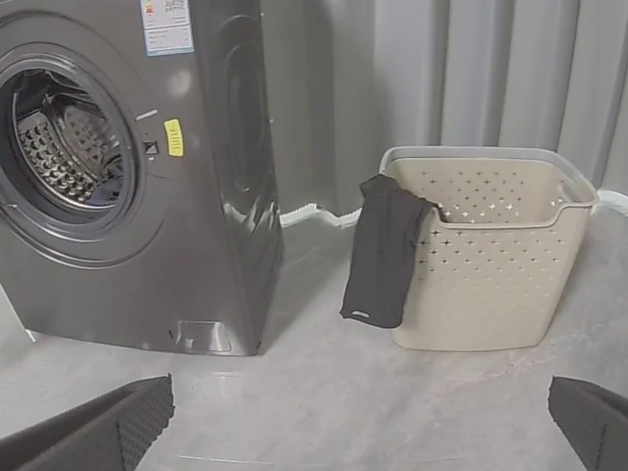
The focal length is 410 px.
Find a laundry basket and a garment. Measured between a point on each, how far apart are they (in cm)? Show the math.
Laundry basket: at (494, 264), depth ≈ 68.0 cm
Garment: at (395, 213), depth ≈ 63.4 cm
Gap across the image ≈ 20.5 cm
Depth gap = 68.0 - 63.4 = 4.6 cm
Straight-line distance = sqrt(gap across the image^2 + depth gap^2) = sqrt(20.5^2 + 4.6^2) = 21.0 cm
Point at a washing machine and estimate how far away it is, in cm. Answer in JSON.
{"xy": [87, 117], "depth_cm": 88.9}
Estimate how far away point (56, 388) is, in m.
0.668
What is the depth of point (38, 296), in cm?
72.5
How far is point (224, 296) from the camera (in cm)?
69.5
